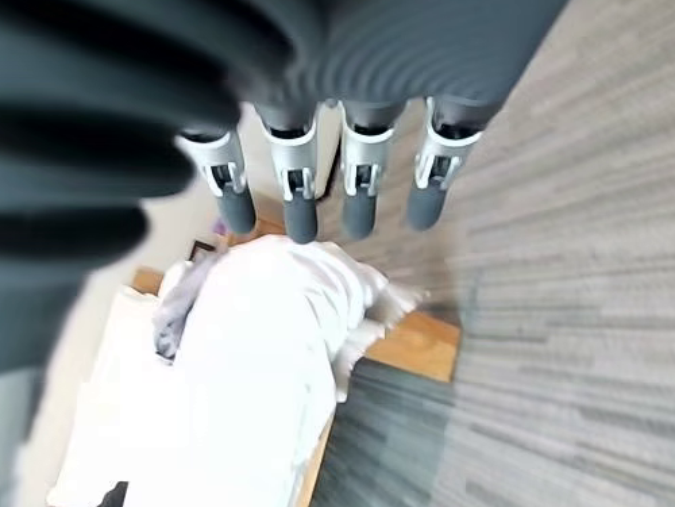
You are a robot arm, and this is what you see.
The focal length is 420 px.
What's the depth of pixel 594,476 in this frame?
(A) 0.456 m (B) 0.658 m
(B)

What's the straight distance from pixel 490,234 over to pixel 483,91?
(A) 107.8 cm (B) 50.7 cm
(A)

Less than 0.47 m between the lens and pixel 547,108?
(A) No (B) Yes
(A)

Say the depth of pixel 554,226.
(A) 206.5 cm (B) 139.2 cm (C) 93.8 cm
(C)

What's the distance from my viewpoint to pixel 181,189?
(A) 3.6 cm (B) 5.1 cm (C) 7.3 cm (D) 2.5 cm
(C)

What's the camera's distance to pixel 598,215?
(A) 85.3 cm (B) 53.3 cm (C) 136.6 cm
(A)

